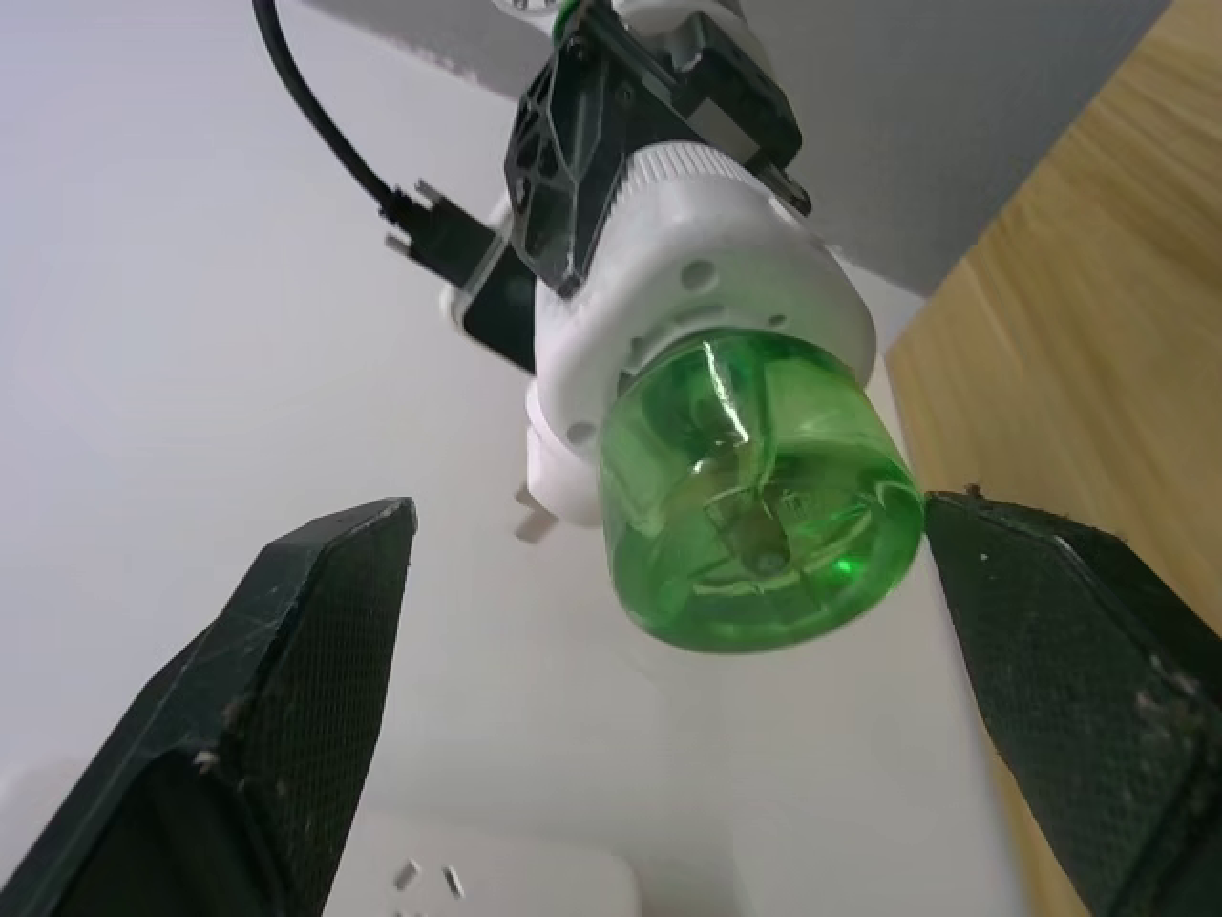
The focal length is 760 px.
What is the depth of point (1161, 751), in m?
0.06
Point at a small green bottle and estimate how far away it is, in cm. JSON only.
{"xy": [766, 507], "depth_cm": 9.9}
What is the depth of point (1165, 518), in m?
0.33
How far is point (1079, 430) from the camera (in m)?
0.40
